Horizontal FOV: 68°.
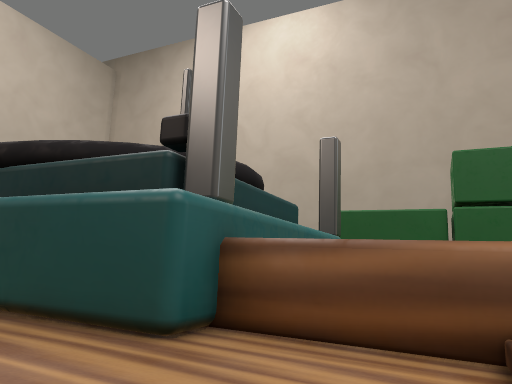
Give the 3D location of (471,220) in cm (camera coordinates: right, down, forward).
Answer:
(114.6, 15.2, 202.0)

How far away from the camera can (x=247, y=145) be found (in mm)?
4107

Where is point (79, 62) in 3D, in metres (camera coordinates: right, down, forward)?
(-2.173, -1.595, 4.675)

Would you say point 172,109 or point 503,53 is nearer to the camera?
point 503,53

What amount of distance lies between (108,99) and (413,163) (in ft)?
12.800

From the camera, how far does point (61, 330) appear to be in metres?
0.409

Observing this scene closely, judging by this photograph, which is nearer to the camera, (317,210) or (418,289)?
(418,289)

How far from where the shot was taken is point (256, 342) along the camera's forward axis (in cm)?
39.0

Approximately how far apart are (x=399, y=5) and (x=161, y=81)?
2.860 metres

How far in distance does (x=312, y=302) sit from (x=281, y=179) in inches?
136.44

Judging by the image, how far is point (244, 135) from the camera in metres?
4.146

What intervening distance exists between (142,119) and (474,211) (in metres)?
3.985

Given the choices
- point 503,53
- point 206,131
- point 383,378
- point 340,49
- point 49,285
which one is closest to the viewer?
point 383,378

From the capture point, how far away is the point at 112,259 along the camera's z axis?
16.80 inches

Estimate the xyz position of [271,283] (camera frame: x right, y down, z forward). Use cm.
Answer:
(1.8, 10.5, 43.6)

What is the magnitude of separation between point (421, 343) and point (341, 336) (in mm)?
76

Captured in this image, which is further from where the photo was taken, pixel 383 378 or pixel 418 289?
pixel 418 289

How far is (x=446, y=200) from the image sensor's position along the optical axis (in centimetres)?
317.7

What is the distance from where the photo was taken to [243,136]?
13.613ft

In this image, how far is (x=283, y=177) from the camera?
12.655 feet

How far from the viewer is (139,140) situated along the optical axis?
4806mm

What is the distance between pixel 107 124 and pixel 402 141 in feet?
12.118

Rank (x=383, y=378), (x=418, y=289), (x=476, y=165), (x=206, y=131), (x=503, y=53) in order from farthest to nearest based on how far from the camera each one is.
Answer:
1. (x=503, y=53)
2. (x=476, y=165)
3. (x=206, y=131)
4. (x=418, y=289)
5. (x=383, y=378)
